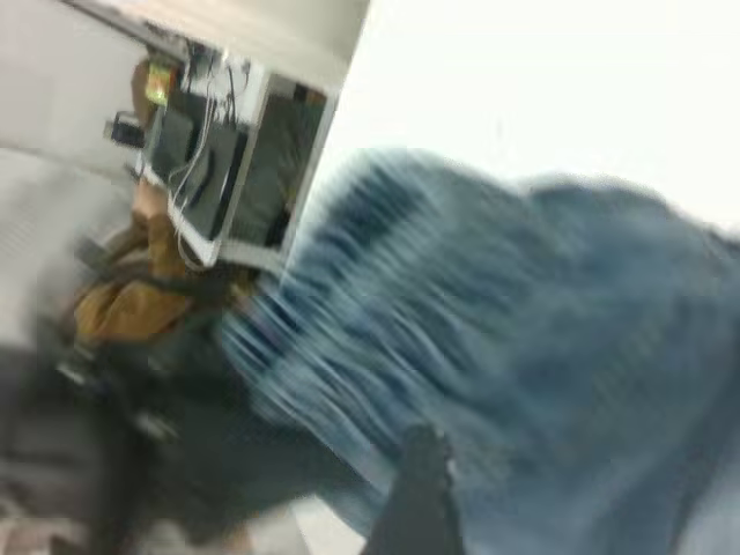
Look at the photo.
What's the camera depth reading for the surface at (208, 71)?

roughly 231 centimeters

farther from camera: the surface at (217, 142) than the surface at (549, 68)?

yes

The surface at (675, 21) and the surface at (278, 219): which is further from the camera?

the surface at (278, 219)

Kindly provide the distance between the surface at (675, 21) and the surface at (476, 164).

roughly 20 centimeters

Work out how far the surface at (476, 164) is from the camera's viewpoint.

roughly 60 centimeters

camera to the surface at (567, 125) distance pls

roughly 51 centimeters

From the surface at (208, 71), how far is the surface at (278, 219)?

roughly 55 centimeters

